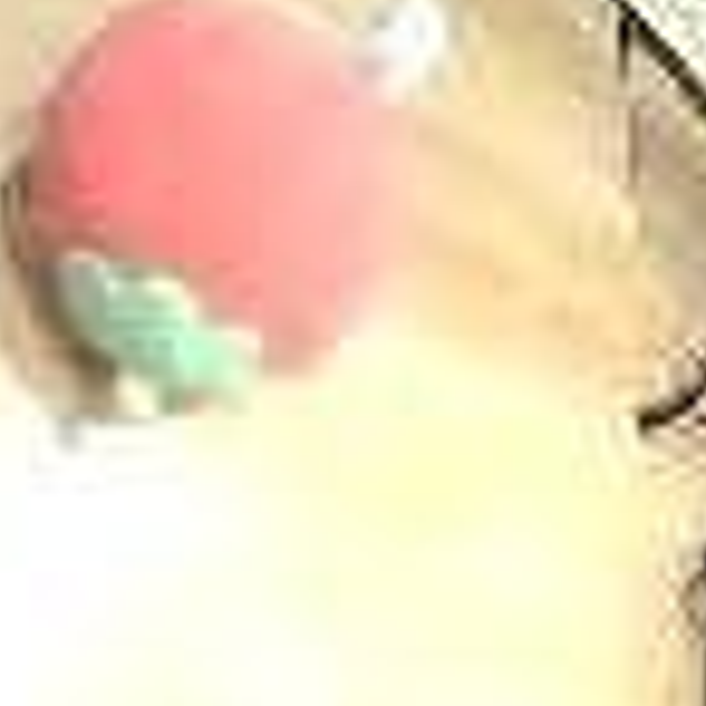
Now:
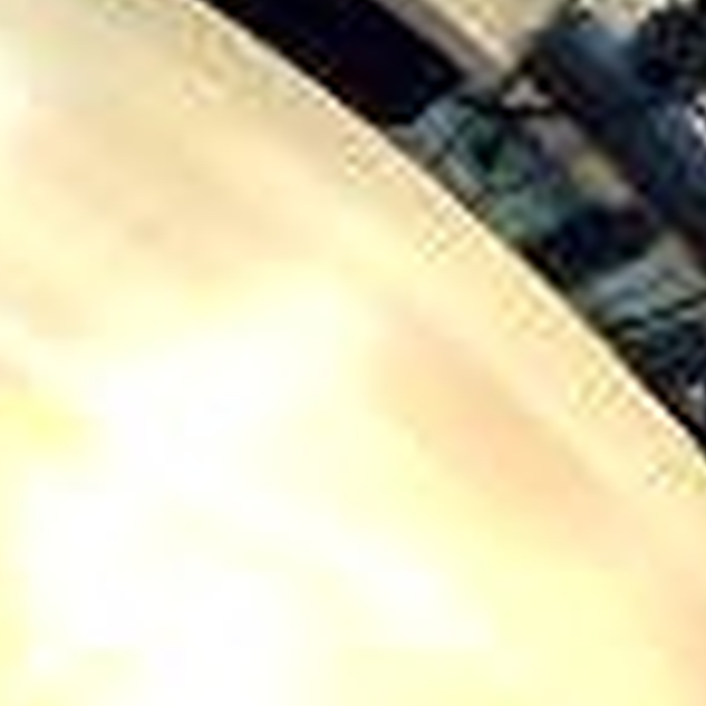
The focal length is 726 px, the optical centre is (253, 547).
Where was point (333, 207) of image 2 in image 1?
out of view
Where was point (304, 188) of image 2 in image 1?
out of view
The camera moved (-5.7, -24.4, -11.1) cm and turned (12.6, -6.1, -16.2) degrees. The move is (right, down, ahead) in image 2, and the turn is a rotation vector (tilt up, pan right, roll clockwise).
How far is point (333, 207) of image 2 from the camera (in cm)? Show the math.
In image 1: out of view, so can't triangulate
Estimated depth ≈ 42.1 cm
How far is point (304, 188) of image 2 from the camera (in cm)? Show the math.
In image 1: out of view, so can't triangulate
Estimated depth ≈ 41.4 cm
